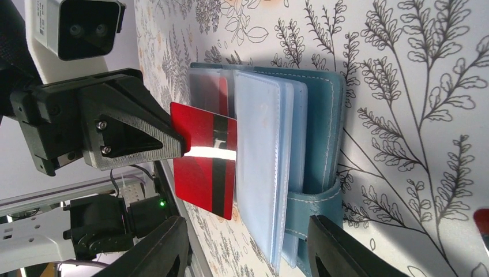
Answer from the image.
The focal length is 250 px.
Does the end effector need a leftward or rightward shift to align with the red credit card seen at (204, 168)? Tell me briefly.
left
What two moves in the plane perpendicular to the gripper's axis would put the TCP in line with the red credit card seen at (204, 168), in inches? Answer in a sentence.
The gripper should go 1.3in left and 0.9in down.
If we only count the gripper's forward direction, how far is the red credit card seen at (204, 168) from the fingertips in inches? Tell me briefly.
Around 3.1in forward.
